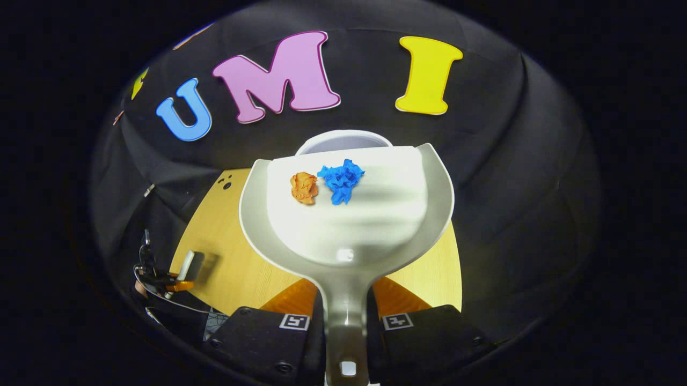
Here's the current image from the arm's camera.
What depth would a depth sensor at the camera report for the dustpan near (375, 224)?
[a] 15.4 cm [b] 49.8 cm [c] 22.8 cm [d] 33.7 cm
[a]
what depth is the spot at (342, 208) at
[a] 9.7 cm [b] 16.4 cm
[b]
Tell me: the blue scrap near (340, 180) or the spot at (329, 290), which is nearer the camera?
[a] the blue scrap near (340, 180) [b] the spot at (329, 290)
[b]
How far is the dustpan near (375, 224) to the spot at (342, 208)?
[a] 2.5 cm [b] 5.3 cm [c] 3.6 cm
[c]
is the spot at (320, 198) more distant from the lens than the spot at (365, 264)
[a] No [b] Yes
[b]
